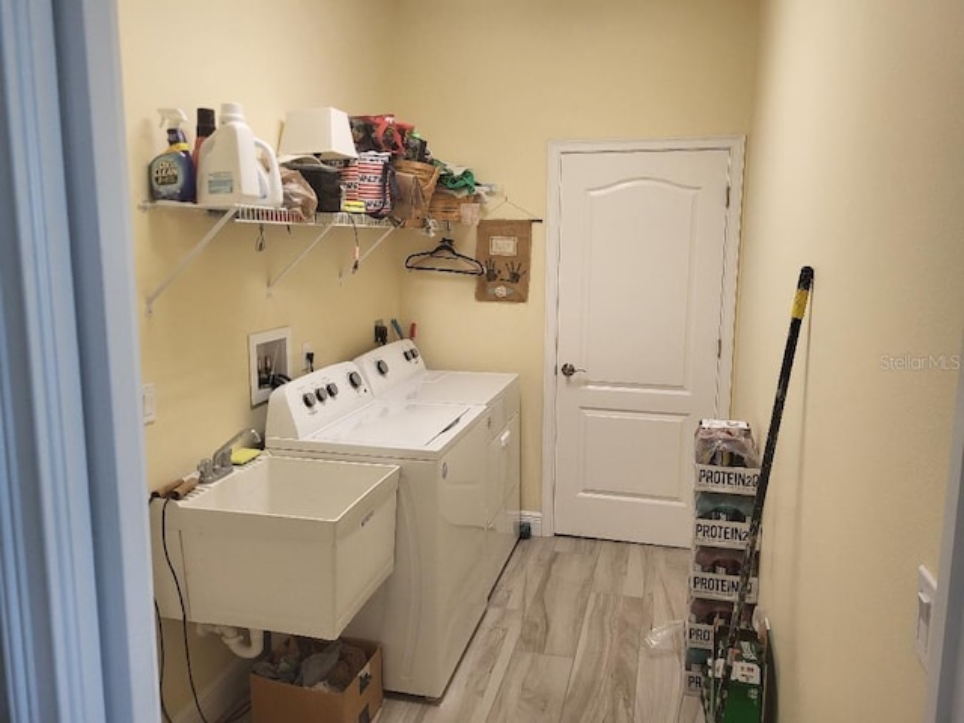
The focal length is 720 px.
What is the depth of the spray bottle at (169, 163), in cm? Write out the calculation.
Edges: (171, 108), (171, 201)
Actual size ≈ 25.8 cm
Apparent size = 201 − 108 = 93 px
Distance from the camera = focal length × actual size ÷ apparent size = 720 × 25.8 ÷ 93 = 199.7 cm
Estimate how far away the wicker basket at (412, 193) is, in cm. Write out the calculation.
Edges: (413, 160), (413, 227)
Actual size ≈ 29.7 cm
Apparent size = 227 − 160 = 67 px
Distance from the camera = focal length × actual size ÷ apparent size = 720 × 29.7 ÷ 67 = 319.2 cm
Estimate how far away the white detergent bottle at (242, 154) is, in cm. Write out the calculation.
Edges: (231, 103), (231, 207)
Actual size ≈ 28.8 cm
Apparent size = 207 − 103 = 104 px
Distance from the camera = focal length × actual size ÷ apparent size = 720 × 28.8 ÷ 104 = 199.4 cm
